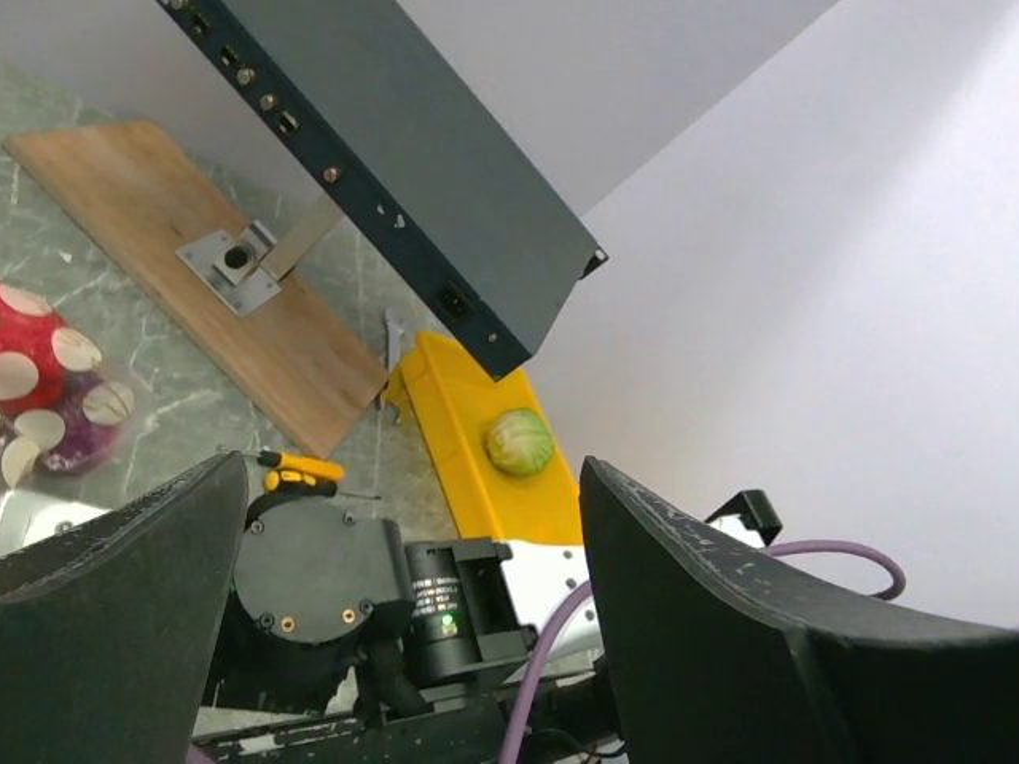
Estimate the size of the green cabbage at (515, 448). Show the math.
Real size ~ 9.4 cm
Opposite edges: (496, 467), (544, 420)
Apparent size = sqrt((544 - 496)**2 + (467 - 420)**2) = 67 px
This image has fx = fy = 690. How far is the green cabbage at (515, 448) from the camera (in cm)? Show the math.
Distance = focal length * real size / apparent size = 690 * 9.4 / 67 = 96.8 cm
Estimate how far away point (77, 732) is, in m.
0.080
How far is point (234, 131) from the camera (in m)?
0.897
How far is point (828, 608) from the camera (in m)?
0.071
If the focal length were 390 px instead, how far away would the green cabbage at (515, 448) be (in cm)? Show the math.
Distance = focal length * real size / apparent size = 390 * 9.4 / 67 = 54.7 cm
